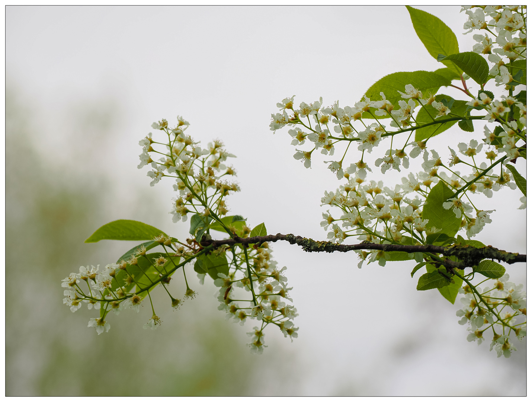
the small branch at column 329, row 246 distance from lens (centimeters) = 28.7
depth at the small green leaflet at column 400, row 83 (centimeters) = 32.6
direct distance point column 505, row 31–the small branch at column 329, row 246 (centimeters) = 16.2
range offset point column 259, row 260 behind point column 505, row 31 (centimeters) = 4.5
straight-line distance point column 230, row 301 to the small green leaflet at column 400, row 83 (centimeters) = 17.9
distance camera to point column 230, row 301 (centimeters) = 32.7
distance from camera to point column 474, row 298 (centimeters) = 30.9
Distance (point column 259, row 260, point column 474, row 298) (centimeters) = 13.6
